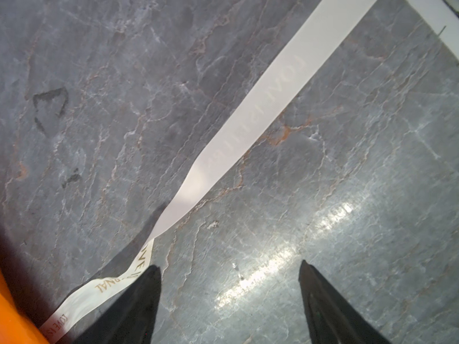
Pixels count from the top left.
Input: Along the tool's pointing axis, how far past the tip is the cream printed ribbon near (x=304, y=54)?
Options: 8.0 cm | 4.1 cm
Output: 8.0 cm
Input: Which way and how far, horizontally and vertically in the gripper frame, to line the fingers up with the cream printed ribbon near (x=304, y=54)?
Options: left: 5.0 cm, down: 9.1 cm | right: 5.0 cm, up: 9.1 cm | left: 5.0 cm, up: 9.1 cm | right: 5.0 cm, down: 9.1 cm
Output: right: 5.0 cm, up: 9.1 cm
